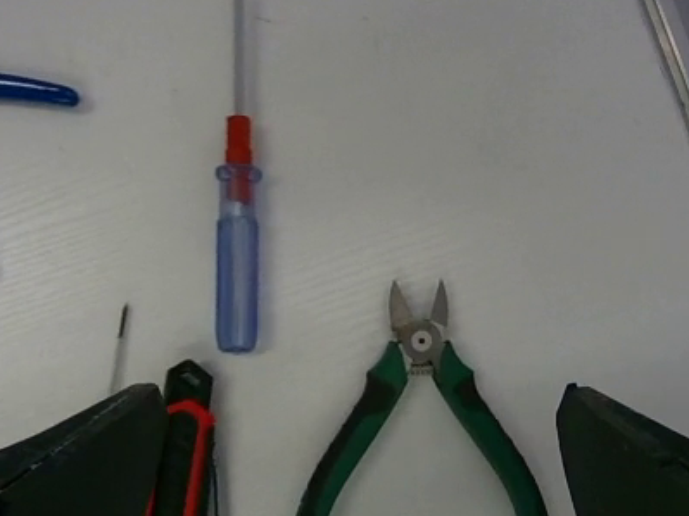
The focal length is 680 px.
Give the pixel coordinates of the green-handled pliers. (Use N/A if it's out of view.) [418, 347]
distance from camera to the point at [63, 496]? about 4 in
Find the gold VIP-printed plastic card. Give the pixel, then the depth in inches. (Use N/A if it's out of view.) N/A
